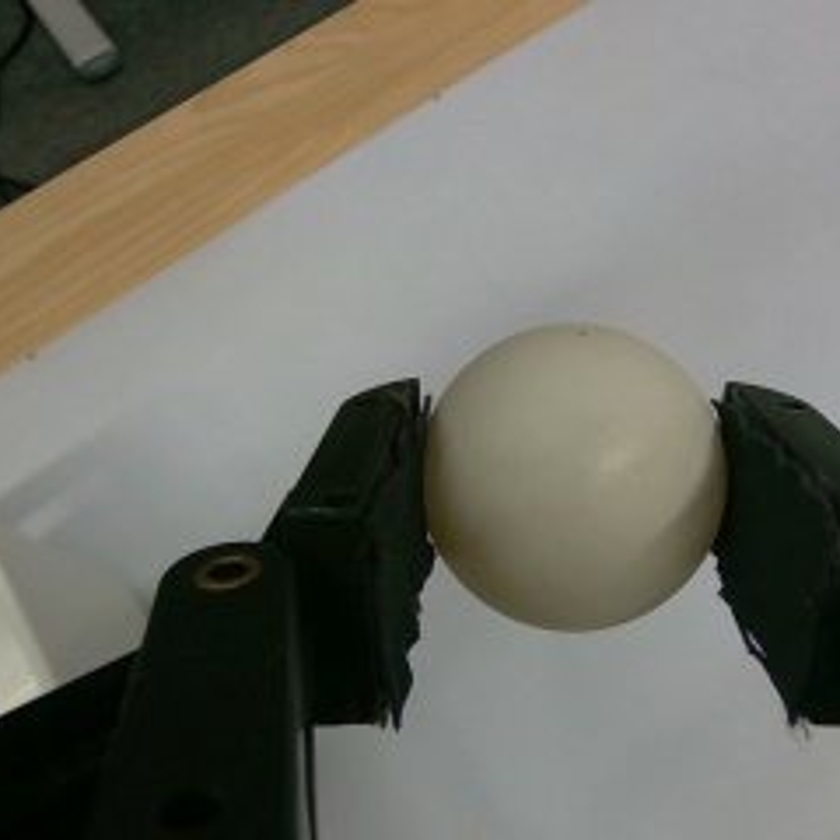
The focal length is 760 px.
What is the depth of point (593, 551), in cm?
8.8
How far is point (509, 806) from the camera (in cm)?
22.7
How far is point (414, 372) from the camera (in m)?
0.284
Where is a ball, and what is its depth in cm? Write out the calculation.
Position in the image: (575, 463)
Endpoints: (425, 477), (722, 477)
Span in pixels = 722 - 425 = 297 px
True span ≈ 3.7 cm
Depth = focal length × true span / span in pixels = 760 × 3.7 / 297 = 9.5 cm
